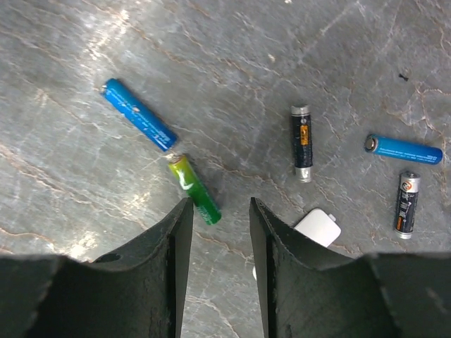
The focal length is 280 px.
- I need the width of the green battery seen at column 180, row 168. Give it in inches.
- 0.4 in.
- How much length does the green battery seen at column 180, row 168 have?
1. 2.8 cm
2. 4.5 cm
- 2
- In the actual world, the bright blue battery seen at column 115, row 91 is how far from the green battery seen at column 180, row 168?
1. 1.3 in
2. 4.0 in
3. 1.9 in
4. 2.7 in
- 3
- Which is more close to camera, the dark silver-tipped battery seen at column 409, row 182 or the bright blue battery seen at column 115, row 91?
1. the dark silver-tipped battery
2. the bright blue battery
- 2
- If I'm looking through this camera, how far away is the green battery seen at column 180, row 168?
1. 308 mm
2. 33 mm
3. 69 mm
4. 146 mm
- 4
